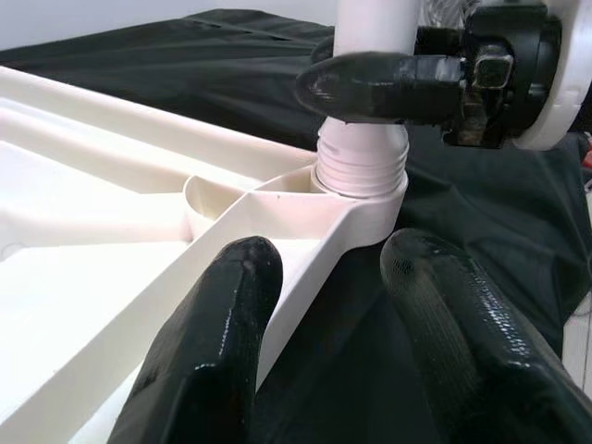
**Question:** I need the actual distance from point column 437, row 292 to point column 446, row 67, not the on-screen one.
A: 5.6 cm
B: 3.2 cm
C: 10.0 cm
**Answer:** C

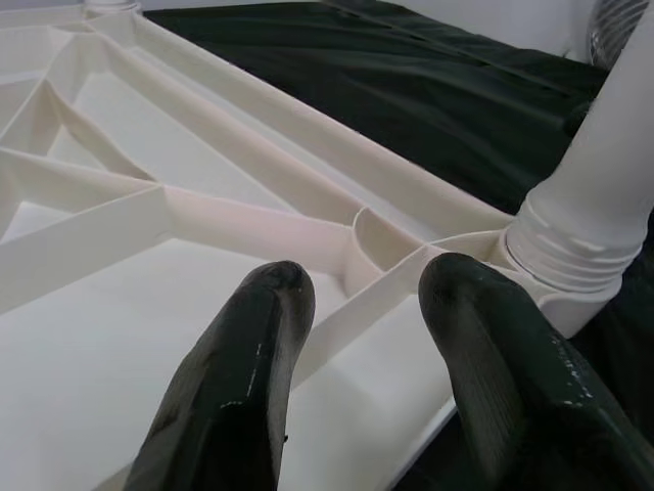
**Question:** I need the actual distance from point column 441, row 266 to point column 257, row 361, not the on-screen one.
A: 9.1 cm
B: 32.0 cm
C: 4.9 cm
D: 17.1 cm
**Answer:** C

